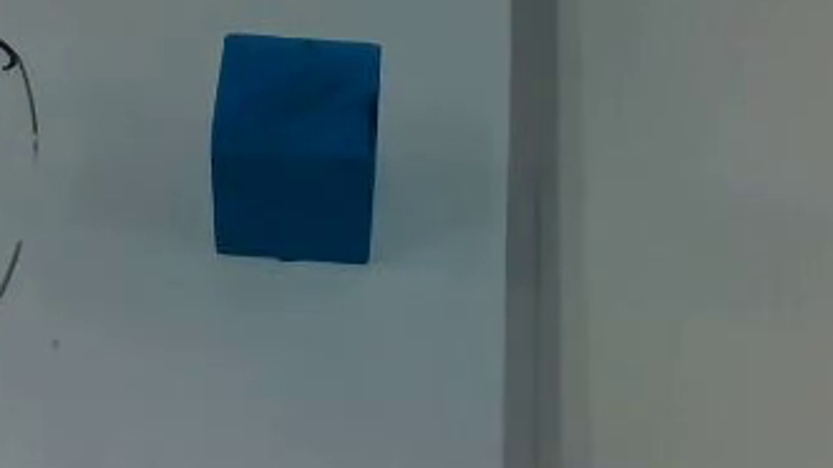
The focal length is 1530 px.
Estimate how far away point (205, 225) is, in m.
0.49
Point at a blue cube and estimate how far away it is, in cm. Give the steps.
Pixel: (300, 99)
Endpoints: (287, 260), (300, 39)
Apparent span = √((300 - 287)² + (260 - 39)²) = 221 px
True span ≈ 6.8 cm
Depth = focal length × true span / apparent span = 1530 × 6.8 / 221 = 47.1 cm
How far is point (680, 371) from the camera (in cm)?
45.4
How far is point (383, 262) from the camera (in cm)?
47.8
